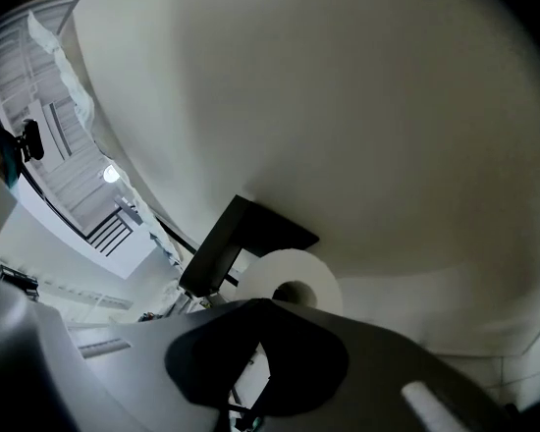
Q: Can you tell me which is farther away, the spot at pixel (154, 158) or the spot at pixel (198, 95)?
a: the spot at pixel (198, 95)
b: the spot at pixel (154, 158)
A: b: the spot at pixel (154, 158)
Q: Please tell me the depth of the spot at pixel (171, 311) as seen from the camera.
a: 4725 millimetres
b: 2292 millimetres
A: b: 2292 millimetres
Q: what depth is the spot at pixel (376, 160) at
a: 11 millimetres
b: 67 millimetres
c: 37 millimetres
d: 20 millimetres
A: b: 67 millimetres
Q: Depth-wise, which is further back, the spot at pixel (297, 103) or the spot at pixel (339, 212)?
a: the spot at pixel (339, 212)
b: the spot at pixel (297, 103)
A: a: the spot at pixel (339, 212)
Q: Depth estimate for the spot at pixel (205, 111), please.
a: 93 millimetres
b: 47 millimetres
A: a: 93 millimetres
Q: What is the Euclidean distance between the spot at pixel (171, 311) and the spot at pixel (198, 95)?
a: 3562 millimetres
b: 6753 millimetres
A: a: 3562 millimetres
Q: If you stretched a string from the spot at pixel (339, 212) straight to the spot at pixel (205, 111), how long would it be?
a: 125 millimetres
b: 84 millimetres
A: a: 125 millimetres
